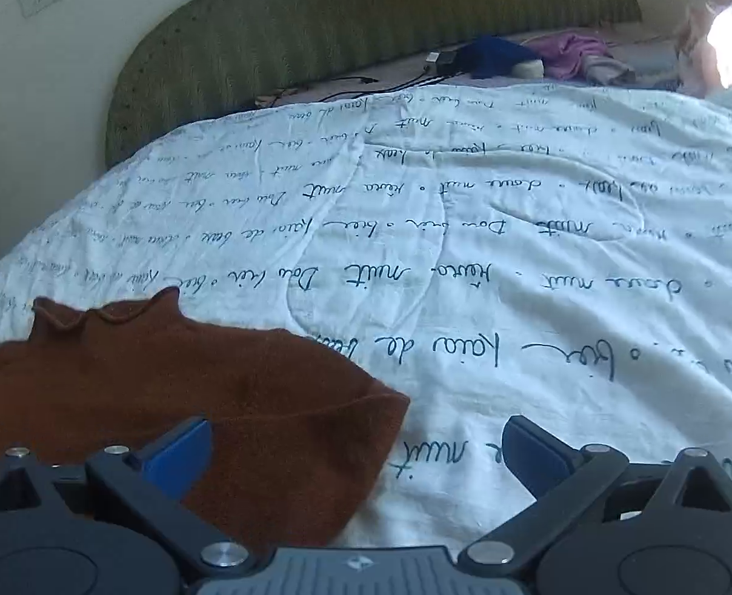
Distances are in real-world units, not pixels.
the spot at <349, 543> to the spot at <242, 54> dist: 114.5 cm
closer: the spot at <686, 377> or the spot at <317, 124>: the spot at <686, 377>
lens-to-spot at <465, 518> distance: 16.3 cm
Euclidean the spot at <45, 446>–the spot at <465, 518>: 26.0 cm
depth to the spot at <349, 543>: 16.6 cm
